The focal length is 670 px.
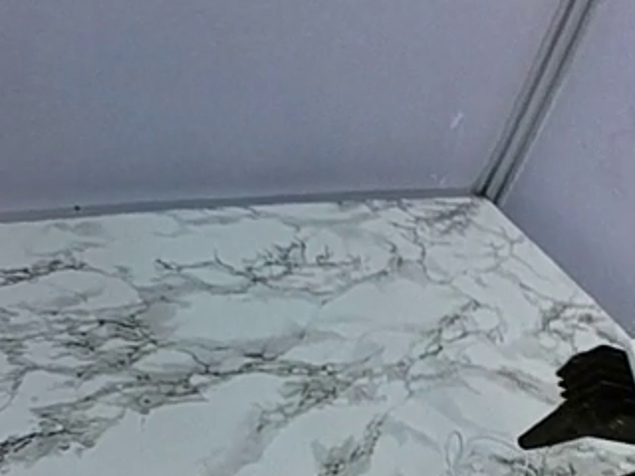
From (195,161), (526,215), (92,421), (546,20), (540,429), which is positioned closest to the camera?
(540,429)

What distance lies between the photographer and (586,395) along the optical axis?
25.1cm

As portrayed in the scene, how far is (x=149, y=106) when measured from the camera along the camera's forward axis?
22.48 inches

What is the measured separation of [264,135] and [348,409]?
30.0 centimetres

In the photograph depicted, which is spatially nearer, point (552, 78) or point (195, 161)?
point (195, 161)

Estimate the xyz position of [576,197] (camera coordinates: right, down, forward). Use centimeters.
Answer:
(32.3, -5.4, 79.6)

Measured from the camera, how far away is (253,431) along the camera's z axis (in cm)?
42.8

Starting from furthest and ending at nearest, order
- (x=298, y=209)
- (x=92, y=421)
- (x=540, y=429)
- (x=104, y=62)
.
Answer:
(x=298, y=209)
(x=104, y=62)
(x=92, y=421)
(x=540, y=429)

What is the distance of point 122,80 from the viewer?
54.1 cm

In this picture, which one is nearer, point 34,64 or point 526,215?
point 34,64

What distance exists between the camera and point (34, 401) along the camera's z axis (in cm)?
39.2

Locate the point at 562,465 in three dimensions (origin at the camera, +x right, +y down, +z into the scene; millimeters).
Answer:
(195, 176, 484)

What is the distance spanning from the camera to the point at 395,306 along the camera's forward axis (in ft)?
1.942

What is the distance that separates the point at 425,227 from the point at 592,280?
9.27 inches

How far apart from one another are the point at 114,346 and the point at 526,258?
48.9 cm

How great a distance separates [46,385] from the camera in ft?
1.329

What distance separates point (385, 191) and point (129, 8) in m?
0.375

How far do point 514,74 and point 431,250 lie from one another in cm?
26.4

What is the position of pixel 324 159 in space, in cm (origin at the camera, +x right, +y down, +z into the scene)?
(0.8, -8.4, 71.8)

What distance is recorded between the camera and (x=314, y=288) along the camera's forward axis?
22.84 inches

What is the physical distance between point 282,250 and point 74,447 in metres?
0.289

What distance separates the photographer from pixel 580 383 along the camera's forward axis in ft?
0.842

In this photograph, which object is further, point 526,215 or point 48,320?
point 526,215
